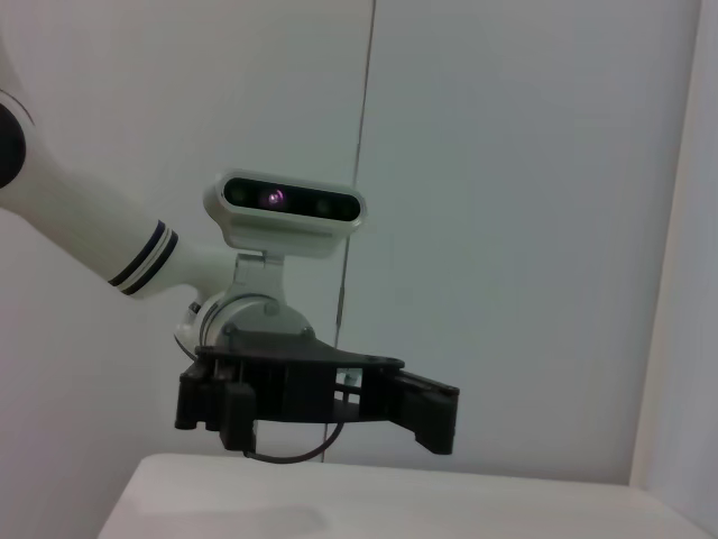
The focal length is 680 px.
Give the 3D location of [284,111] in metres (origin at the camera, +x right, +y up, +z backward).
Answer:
(-0.086, 0.166, -0.709)

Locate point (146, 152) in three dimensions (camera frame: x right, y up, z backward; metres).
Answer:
(-0.224, 0.121, -0.695)

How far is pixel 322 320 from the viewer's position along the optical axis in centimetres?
74.0

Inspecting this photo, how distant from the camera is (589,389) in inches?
31.48

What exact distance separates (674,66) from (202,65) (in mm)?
522

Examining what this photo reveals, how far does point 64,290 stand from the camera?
0.699 m

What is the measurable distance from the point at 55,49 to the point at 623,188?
621 millimetres

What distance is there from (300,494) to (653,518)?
36.6 cm

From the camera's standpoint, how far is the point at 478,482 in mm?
747

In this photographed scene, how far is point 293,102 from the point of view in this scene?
71.0 centimetres

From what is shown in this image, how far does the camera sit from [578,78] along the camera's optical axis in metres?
0.757

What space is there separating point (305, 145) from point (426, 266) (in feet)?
0.611

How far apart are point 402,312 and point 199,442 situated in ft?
0.857

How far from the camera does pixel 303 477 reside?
707mm

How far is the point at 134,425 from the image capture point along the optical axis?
2.382ft

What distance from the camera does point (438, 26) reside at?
0.723 m

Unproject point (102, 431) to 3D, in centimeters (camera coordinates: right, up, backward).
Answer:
(-27.8, -16.9, -72.1)

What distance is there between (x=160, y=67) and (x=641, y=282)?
1.901 feet
